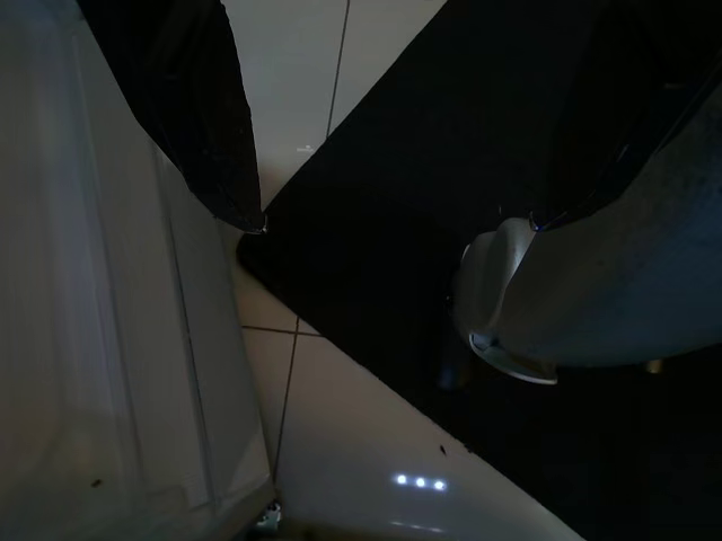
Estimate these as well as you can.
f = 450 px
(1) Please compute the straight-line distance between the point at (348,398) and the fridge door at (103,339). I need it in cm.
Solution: 36.8 centimeters
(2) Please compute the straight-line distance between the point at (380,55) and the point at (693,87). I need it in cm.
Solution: 73.2 centimeters
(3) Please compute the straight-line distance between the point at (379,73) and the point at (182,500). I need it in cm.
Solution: 64.8 centimeters
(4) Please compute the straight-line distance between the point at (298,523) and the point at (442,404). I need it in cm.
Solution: 24.8 centimeters
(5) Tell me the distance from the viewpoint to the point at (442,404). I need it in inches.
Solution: 23.7 inches
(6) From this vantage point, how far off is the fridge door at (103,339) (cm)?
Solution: 30.1 centimeters
